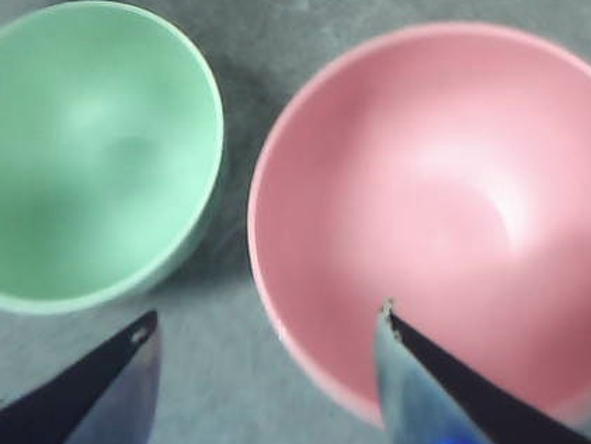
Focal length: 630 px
- point (139, 100) vs point (343, 141) closest: point (343, 141)
- distance from camera to point (400, 252): 30.1 cm
- point (420, 283) distance from viewpoint: 29.7 cm
- point (6, 259) camera depth: 29.0 cm
